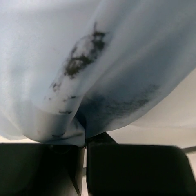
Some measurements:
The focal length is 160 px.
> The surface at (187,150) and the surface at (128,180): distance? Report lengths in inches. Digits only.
13.5
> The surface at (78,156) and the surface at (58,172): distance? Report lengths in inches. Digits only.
1.9
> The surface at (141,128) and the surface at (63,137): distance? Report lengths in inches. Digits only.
8.5
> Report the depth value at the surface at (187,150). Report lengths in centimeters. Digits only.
31.6
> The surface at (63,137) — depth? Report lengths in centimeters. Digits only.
8.9
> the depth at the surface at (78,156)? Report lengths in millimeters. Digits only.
99
